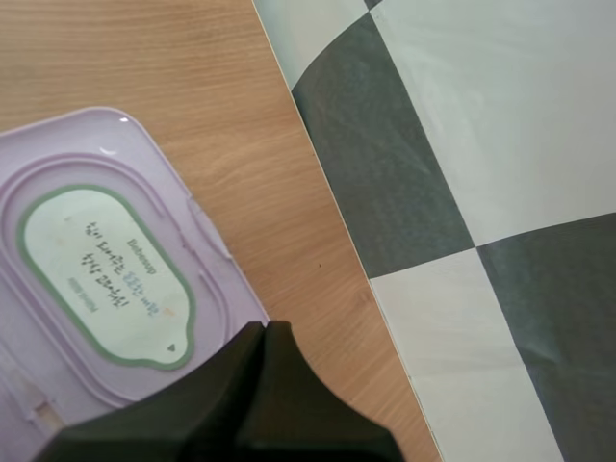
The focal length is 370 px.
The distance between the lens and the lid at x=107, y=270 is 0.173m.
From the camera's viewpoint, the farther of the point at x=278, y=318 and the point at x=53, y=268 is the point at x=278, y=318.
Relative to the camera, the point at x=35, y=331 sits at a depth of 0.158m.
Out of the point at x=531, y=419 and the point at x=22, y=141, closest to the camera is the point at x=22, y=141.
